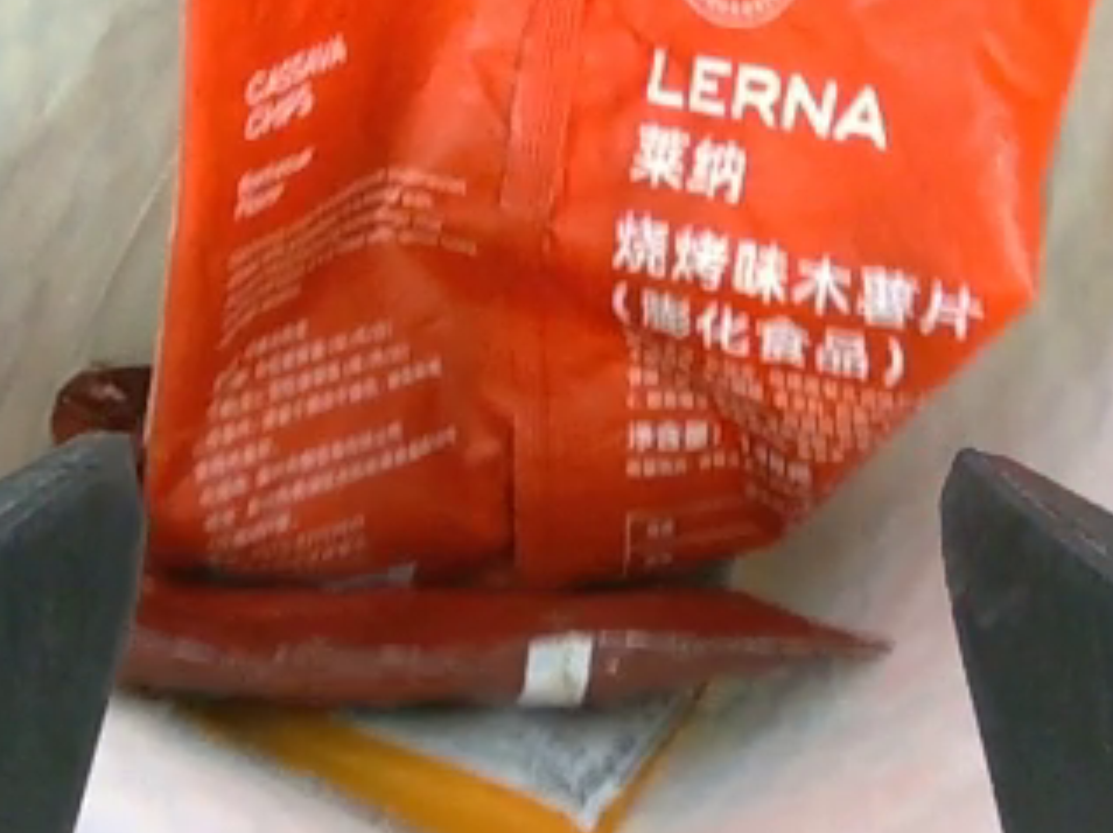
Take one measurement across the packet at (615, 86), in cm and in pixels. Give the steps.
Real span: about 15.2 cm
Opposite edges: (185, 64), (1059, 110)
Apparent span = sqrt((1059 - 185)^2 + (110 - 64)^2) = 875 px
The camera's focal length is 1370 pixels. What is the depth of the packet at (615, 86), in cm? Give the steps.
Distance = focal length * real span / apparent span = 1370 * 15.2 / 875 = 23.8 cm
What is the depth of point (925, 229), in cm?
24.8
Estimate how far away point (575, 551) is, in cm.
31.7
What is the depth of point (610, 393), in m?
0.301
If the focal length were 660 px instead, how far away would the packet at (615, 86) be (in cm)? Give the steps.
Distance = focal length * real span / apparent span = 660 * 15.2 / 875 = 11.5 cm
